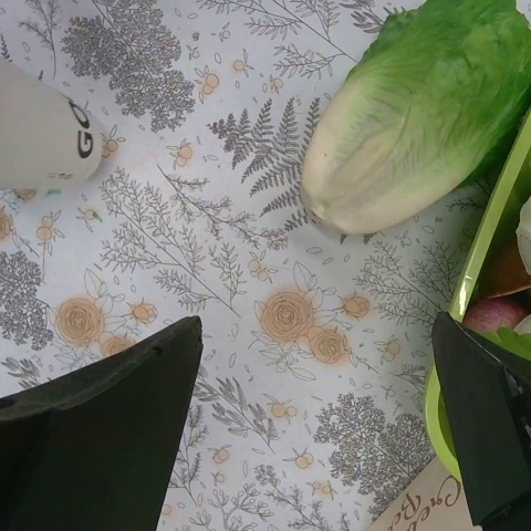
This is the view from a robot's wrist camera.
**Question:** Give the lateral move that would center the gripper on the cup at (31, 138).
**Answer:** It's 0.161 m to the left.

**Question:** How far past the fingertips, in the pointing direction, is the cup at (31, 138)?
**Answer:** Looks like 0.128 m.

